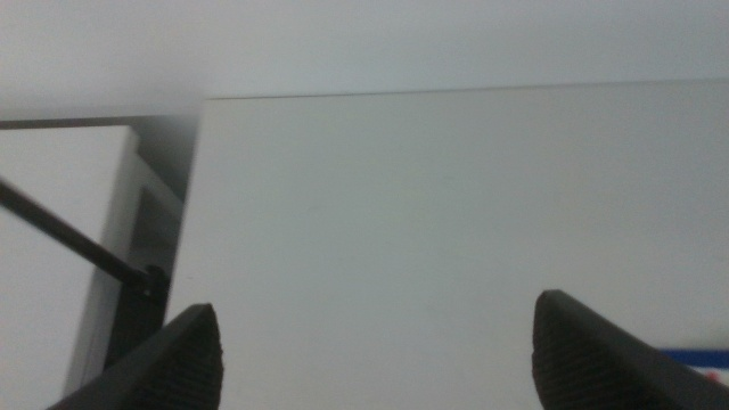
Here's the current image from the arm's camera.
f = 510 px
### How far is the black rod beyond where the jaws currently end, along the gripper axis?
Roughly 0.28 meters

### By how much, and which way, is the black rod off to the side of the gripper?
0.27 meters to the left

